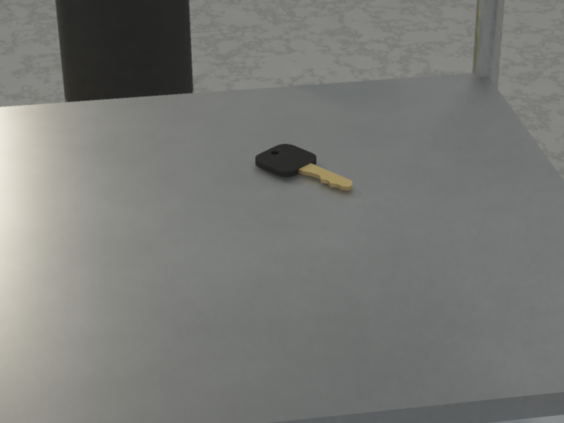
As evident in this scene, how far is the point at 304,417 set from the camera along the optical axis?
485 mm

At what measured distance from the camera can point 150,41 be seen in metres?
0.86

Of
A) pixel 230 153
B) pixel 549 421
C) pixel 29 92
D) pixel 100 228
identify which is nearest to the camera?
pixel 100 228

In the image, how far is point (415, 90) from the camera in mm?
733

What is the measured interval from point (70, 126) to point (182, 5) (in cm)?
20.2

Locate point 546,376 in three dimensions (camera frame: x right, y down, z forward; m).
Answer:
(0.100, 0.062, 0.505)

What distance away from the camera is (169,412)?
0.49m

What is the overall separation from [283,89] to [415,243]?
0.18 meters

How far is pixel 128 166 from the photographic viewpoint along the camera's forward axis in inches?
25.92

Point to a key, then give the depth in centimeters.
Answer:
(298,163), 65.2 centimeters

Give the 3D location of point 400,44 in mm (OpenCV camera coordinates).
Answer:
(305, -430, 3446)

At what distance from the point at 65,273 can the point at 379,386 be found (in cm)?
15.3

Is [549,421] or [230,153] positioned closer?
[230,153]

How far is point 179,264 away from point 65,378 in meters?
0.09

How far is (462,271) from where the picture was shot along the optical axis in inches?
22.44

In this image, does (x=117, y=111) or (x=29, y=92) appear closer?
(x=117, y=111)

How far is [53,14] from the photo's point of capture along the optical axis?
365.5 cm

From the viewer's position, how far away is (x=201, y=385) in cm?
50.1
